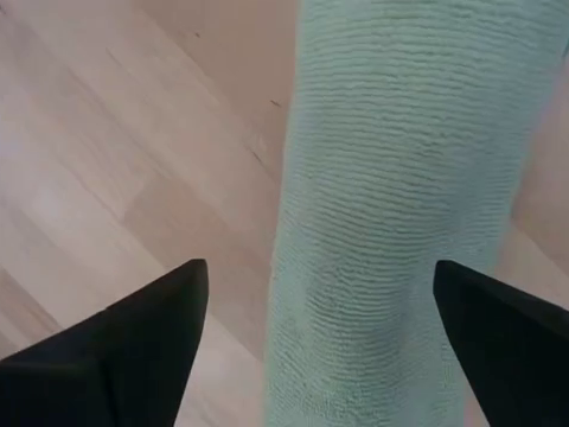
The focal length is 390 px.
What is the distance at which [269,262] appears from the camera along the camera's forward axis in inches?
7.24

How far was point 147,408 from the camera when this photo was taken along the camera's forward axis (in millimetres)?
68

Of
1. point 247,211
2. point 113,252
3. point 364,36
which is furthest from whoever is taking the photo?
point 113,252

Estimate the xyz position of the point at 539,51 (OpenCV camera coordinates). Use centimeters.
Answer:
(7.7, -4.9, 11.3)

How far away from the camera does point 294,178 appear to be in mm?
140

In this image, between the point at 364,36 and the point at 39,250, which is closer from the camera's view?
the point at 364,36

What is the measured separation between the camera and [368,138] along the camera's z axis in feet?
0.387

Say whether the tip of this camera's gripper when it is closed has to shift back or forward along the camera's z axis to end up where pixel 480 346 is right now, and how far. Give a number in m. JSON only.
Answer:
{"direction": "back", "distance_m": 0.024}

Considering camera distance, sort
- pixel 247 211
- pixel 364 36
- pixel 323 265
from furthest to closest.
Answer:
pixel 247 211, pixel 323 265, pixel 364 36

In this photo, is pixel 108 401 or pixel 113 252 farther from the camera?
pixel 113 252

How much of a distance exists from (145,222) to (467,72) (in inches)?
6.36

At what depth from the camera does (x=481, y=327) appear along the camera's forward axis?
0.085 m

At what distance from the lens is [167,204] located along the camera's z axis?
0.635ft

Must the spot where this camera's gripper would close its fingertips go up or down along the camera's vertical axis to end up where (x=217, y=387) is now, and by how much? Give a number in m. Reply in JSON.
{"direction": "down", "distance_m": 0.079}

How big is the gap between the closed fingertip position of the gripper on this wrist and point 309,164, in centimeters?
4.3

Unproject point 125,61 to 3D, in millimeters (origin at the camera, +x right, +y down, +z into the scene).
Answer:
(-73, -70, 180)

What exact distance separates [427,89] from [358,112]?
0.021 meters

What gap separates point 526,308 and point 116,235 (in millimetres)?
194

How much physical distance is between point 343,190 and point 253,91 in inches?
2.62

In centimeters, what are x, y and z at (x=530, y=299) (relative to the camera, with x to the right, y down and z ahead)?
(5.2, 1.8, 7.9)

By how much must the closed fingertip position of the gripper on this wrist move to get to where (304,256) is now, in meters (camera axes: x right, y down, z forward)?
(-0.007, -0.003, 0.031)

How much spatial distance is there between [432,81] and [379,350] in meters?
0.092

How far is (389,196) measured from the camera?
0.395 ft

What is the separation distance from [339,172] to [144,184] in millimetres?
113

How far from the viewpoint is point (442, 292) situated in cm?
10.2

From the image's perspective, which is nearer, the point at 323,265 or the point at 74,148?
the point at 323,265

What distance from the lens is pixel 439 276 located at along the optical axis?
104 millimetres
